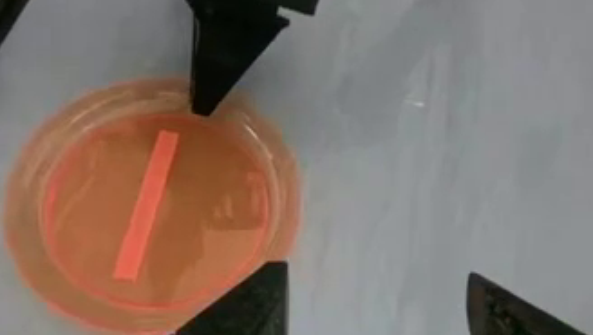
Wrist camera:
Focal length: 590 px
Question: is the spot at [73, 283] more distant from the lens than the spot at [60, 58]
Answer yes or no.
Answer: no

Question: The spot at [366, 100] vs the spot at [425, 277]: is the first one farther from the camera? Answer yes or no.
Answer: yes

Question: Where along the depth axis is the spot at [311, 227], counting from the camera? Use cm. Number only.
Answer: 33.7

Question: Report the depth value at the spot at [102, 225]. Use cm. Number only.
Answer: 31.9

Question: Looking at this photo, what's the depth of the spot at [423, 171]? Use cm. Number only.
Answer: 36.5

